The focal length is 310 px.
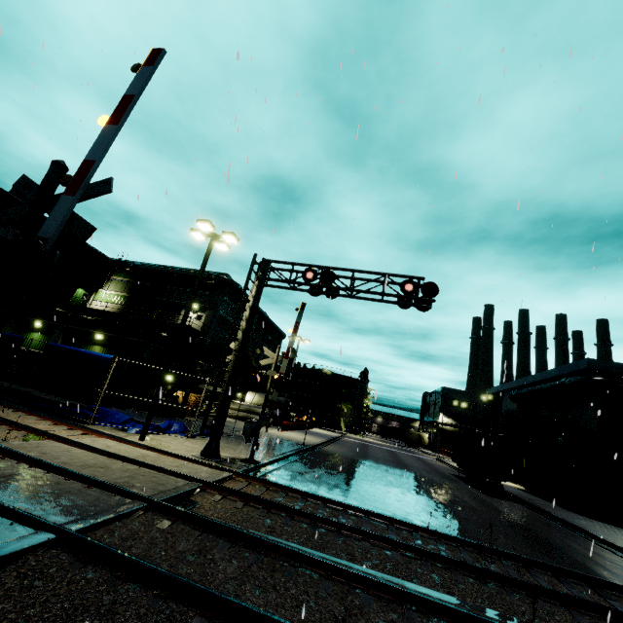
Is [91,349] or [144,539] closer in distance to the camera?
[144,539]

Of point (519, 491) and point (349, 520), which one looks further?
point (519, 491)

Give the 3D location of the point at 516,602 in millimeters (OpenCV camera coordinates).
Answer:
(4258, 6038, 6473)

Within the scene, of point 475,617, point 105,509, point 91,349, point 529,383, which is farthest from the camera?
point 529,383

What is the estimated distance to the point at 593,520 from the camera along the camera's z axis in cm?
1969

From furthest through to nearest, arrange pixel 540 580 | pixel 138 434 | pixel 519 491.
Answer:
pixel 519 491 > pixel 138 434 > pixel 540 580

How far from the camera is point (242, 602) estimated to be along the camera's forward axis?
4.04 metres

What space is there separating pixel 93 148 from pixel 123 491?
22.2ft

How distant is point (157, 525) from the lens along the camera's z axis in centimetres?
605

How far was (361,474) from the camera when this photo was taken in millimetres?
18656

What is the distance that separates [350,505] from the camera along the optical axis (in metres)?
9.87

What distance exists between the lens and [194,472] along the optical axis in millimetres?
9906

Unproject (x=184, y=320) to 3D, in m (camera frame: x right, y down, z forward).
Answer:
(-5.80, 0.42, 14.21)

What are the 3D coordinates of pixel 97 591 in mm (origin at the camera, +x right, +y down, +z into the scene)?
(-2710, 3550, 3951)

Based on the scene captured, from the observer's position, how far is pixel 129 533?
5.53 metres

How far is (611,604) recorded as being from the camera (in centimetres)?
742

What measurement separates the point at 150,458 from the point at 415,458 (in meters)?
38.6

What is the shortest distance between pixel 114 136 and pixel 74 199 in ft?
3.70

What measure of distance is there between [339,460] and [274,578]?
18.5 m

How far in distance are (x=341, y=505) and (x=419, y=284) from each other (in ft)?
28.1

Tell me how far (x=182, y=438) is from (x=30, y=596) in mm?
12470

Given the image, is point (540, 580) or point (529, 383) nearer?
point (540, 580)
